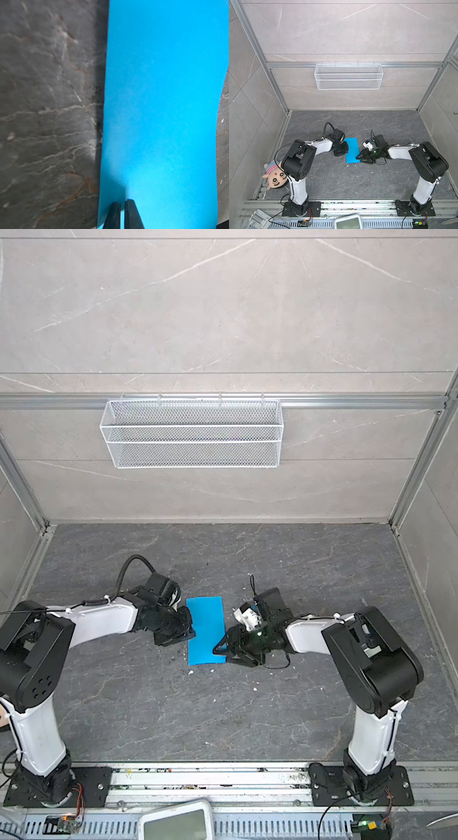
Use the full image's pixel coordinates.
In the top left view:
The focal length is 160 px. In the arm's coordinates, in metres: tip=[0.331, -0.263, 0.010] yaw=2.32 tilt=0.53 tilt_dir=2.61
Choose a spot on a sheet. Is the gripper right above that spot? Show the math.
Sheet: pixel (165, 110)
Going straight down, the gripper lands at: (119, 210)
Gap right in the picture ~ 0.031 m
Gap up in the picture ~ 0.055 m
Picture right, in the arm's axes = (cos(yaw), sin(yaw)) = (cos(2.32), sin(2.32)) = (-0.681, 0.732)
Picture up, in the arm's axes = (-sin(yaw), cos(yaw)) = (-0.732, -0.681)
Move = gap right * picture right + gap up * picture up = 0.031 * (-0.681, 0.732) + 0.055 * (-0.732, -0.681) = (-0.061, -0.015) m
Goal = tip + move = (0.331, -0.263) + (-0.061, -0.015) = (0.270, -0.278) m
Distance to move = sqrt((-0.061)**2 + (-0.015)**2) = 0.063 m
Lined up (within 0.02 m)? 0.063 >= 0.02, so no
